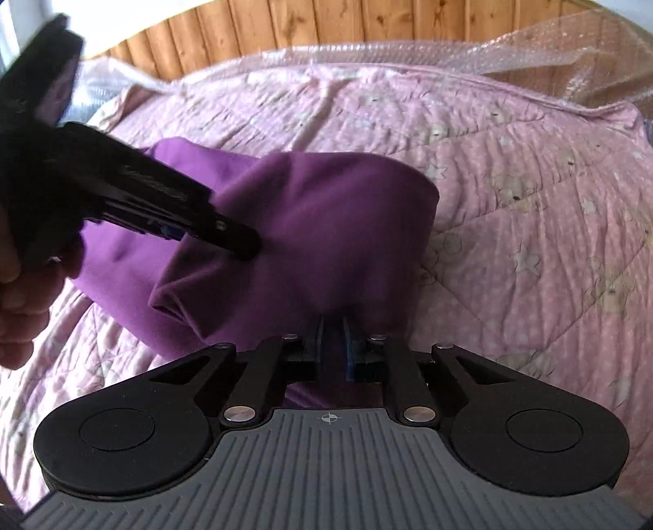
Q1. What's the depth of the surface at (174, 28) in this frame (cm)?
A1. about 45.2cm

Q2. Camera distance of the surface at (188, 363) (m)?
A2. about 0.077m

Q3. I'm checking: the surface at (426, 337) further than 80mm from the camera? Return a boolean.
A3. true

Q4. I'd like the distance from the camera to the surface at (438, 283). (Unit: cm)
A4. about 21.1cm

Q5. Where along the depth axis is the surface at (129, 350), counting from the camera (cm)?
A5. about 19.4cm

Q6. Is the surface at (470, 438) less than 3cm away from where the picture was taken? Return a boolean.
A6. false

